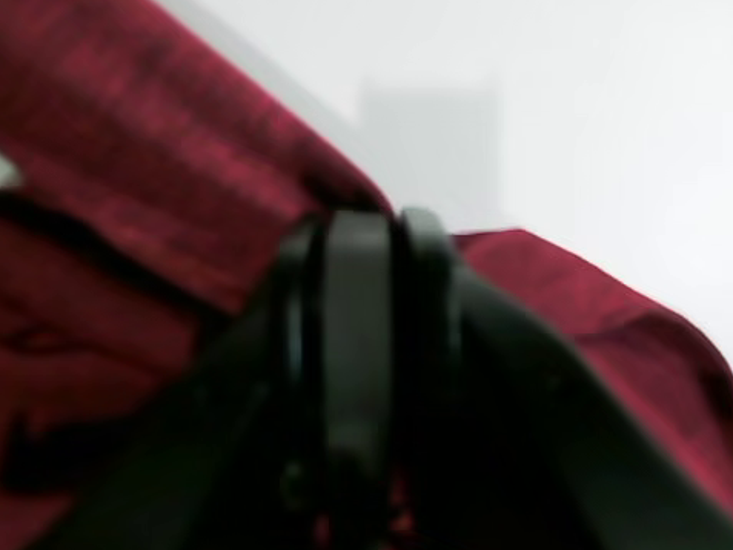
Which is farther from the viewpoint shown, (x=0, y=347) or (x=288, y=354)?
(x=0, y=347)

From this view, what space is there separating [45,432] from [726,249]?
7.32 inches

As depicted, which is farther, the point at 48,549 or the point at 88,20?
the point at 88,20

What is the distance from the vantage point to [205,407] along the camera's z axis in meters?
0.083

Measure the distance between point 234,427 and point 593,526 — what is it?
3.4 centimetres

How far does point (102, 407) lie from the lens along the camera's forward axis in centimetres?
18.5

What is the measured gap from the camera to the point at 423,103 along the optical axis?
8.95 inches

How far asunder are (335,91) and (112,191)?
6.8cm

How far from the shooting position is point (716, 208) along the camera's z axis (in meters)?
0.239

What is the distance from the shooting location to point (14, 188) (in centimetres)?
18.7

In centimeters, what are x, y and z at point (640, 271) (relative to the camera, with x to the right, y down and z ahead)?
(7.7, -0.1, 23.5)

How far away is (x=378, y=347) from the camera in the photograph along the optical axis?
0.315 ft

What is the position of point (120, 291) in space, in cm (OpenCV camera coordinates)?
(-5.4, 0.4, 18.6)

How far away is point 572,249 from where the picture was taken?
0.761ft

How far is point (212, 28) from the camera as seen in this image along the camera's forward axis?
0.217m

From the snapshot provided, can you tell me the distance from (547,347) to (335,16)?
157 mm

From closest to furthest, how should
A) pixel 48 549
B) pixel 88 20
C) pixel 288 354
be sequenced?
1. pixel 48 549
2. pixel 288 354
3. pixel 88 20

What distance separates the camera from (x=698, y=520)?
0.214 ft

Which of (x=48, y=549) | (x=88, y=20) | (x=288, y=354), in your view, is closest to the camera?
(x=48, y=549)

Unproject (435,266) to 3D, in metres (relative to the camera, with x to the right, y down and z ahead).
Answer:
(0.008, -0.001, 0.100)

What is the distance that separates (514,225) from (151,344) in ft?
0.335

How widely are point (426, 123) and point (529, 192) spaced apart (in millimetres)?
34
